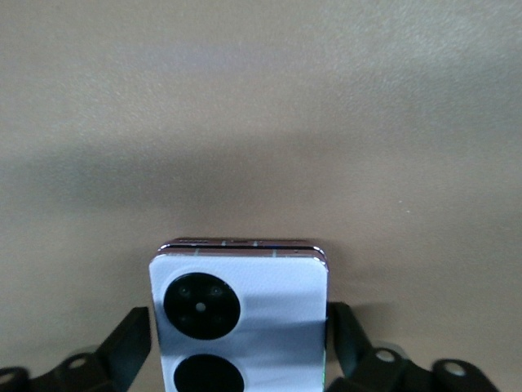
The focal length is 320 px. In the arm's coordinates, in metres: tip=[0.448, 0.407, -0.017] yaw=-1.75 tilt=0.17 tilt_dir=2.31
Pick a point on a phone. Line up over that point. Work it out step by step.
Phone: at (241, 282)
Spot straight below the gripper: (242, 312)
Gap right in the picture: about 0.005 m
Gap up in the picture: about 0.034 m
Picture right, in the arm's axes = (cos(yaw), sin(yaw)) = (cos(-1.75), sin(-1.75)) = (-0.178, -0.984)
Picture up, in the arm's axes = (-sin(yaw), cos(yaw)) = (0.984, -0.178)
Move = gap right * picture right + gap up * picture up = 0.005 * (-0.178, -0.984) + 0.034 * (0.984, -0.178) = (0.033, -0.011) m
Target = tip + move = (0.448, 0.407) + (0.033, -0.011) = (0.481, 0.396) m
Distance to move = sqrt(0.033^2 + (-0.011)^2) = 0.035 m
Already lined up (within 0.02 m)? 0.035 >= 0.02, so no
